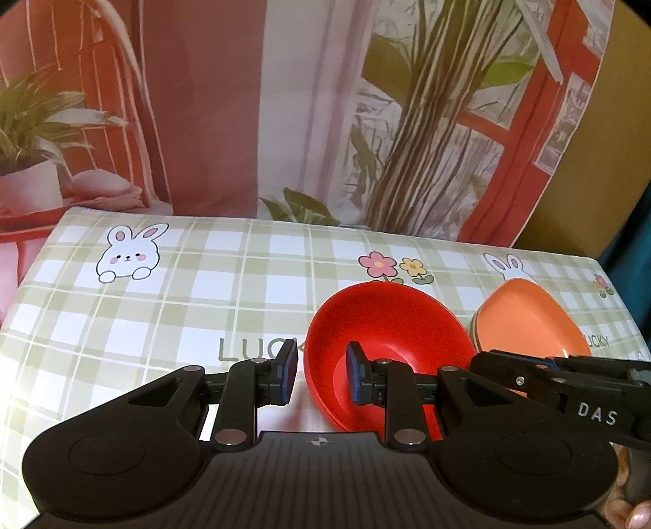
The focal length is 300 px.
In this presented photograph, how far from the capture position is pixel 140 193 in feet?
1.029

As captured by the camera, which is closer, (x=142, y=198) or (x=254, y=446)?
(x=254, y=446)

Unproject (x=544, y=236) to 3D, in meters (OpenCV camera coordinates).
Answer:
(0.370, -0.059, 0.404)

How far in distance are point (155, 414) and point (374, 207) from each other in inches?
13.64

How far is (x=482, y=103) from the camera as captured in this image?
250 mm

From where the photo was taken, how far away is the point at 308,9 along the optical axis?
179 millimetres

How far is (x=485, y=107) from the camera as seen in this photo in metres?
0.252

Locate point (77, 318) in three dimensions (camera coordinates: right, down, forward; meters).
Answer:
(-0.208, 0.040, 0.196)

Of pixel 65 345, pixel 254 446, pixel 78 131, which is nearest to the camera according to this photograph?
pixel 254 446

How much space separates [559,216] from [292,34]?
17.84 inches

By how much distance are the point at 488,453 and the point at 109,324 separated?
259mm

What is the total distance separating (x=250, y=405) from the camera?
7.2 centimetres

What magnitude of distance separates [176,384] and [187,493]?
4.6 centimetres

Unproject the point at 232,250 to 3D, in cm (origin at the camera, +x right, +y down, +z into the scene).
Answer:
(-8.5, -2.0, 28.5)

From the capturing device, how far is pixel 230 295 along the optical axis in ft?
0.814

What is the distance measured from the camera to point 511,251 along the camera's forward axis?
375 mm

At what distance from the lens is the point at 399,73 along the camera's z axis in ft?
0.764

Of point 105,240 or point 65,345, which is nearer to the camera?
point 65,345

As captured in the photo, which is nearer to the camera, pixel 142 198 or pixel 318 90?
pixel 318 90

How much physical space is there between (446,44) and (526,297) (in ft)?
0.839

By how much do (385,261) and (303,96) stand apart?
18.3 cm

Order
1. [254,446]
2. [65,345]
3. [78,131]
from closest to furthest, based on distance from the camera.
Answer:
[254,446] → [65,345] → [78,131]

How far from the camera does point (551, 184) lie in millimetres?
341
